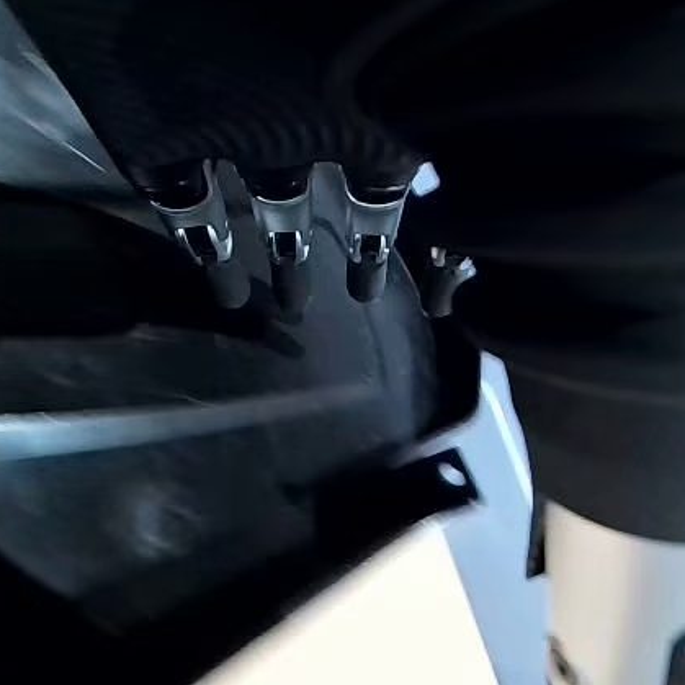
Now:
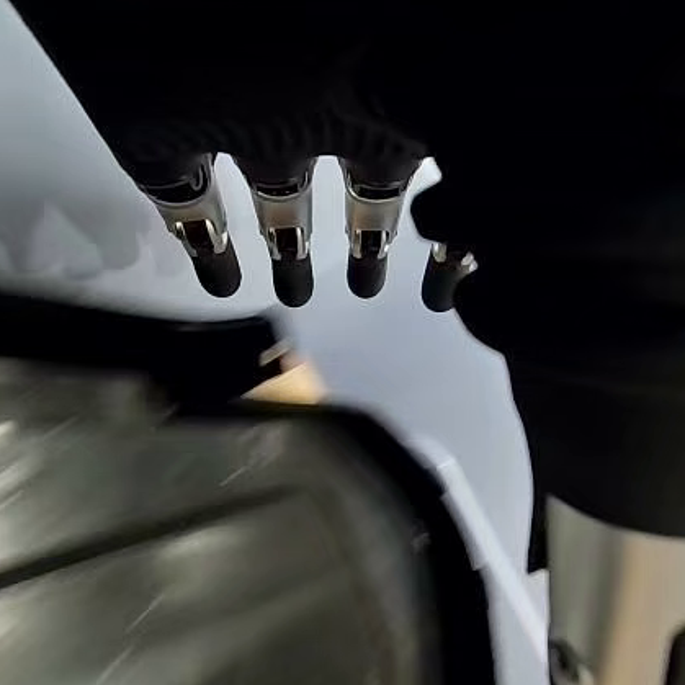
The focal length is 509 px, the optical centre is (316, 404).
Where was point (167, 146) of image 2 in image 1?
on the gripper
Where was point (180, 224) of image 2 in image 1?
on the gripper
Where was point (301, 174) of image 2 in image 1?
on the gripper
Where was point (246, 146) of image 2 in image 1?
on the gripper
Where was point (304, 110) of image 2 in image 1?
on the gripper
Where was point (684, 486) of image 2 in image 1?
on the gripper
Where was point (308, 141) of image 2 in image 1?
on the gripper
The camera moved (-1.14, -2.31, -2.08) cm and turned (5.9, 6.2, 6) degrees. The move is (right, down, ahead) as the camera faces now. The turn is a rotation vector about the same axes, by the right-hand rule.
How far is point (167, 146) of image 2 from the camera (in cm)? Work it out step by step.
Same point in image 1: it moves with the camera, so can't triangulate
Estimated depth ≈ 8.0 cm
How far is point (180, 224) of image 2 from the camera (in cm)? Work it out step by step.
Same point in image 1: it moves with the camera, so can't triangulate
Estimated depth ≈ 13.9 cm
